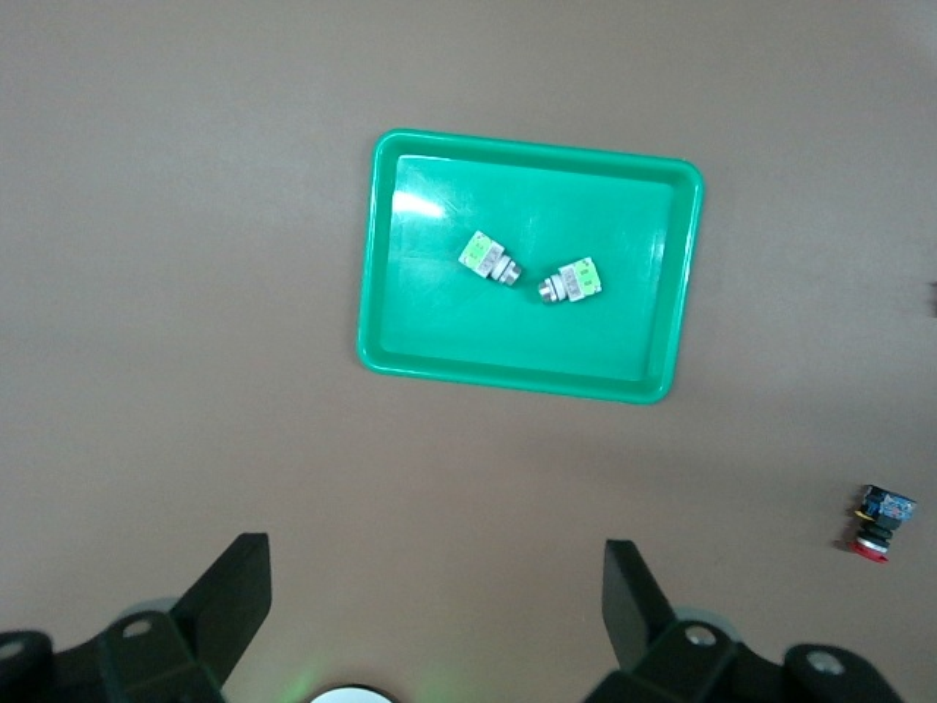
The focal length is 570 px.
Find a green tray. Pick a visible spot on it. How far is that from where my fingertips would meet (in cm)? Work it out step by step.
Where the fingertips would meet: pixel (437, 572), depth ≈ 16.4 cm
Green tray: pixel (425, 293), depth ≈ 62.0 cm
Forward = object depth - fingertip depth = 62.0 - 16.4 = 45.6 cm
Right of the fingertips ≈ -4.2 cm
Down from the fingertips ≈ -13.2 cm
Distance = √(forward² + right² + down²) = √(45.6² + (-4.2)² + (-13.2)²) = 47.7 cm
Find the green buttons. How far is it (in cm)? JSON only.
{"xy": [488, 258], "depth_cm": 58.5}
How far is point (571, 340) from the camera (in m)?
0.622
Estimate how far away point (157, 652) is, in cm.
9.7
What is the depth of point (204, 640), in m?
0.115
